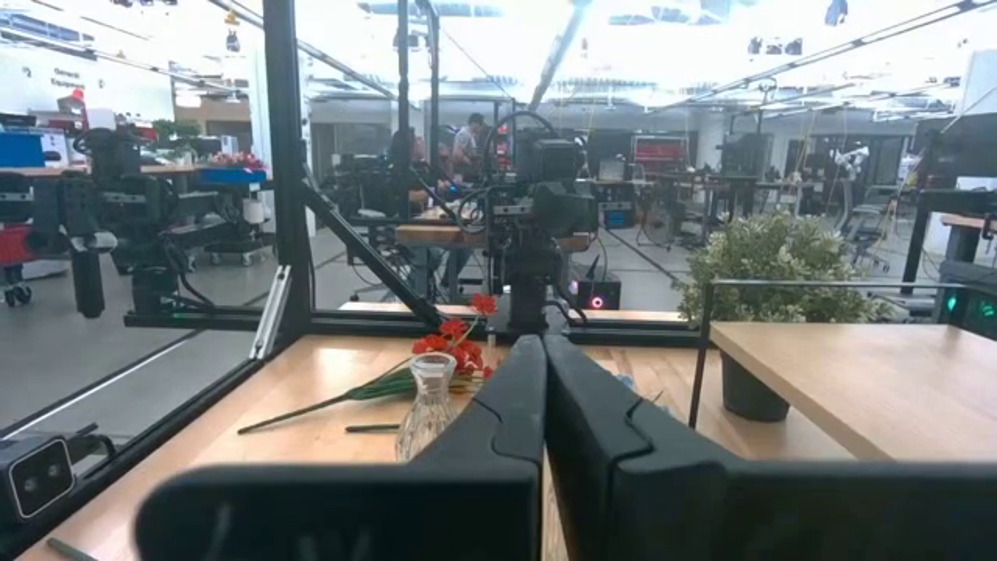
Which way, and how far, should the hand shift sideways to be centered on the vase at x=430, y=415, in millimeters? 64 millimeters to the left, more or less.
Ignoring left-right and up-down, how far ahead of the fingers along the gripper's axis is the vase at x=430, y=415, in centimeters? About 23.9 centimeters, forward only.
